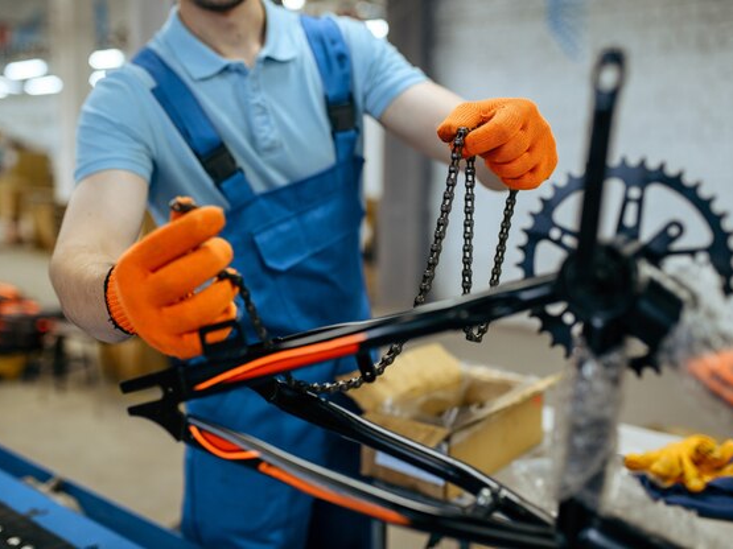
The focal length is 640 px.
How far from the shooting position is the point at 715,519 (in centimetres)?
104

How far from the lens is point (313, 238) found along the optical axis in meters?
1.21

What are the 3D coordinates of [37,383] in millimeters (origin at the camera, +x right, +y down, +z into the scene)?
(-1807, 599, 3518)

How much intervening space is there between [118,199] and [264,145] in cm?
30

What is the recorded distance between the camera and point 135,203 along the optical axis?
3.35 feet

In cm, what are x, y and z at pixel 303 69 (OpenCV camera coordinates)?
(-12, -40, 126)

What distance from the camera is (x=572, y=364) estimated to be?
1.82ft

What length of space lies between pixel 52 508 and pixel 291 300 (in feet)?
1.72

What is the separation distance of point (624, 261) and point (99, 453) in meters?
2.69

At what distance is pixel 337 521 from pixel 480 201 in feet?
9.79

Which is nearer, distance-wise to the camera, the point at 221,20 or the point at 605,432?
the point at 605,432

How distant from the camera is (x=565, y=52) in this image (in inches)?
149

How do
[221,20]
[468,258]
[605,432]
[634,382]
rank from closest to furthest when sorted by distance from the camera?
1. [605,432]
2. [468,258]
3. [221,20]
4. [634,382]

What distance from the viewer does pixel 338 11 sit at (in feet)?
16.0

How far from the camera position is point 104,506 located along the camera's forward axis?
1.31 metres

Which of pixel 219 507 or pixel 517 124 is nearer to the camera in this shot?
pixel 517 124

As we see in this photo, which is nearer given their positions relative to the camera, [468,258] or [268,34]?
[468,258]

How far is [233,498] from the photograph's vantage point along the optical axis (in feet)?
3.93

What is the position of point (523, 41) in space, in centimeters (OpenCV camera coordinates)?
(96, -142, 392)

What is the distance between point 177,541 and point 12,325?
9.10 ft

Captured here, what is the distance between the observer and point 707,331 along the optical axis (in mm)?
510

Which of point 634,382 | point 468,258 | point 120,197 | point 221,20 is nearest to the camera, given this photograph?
point 468,258

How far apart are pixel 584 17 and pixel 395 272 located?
6.66 ft
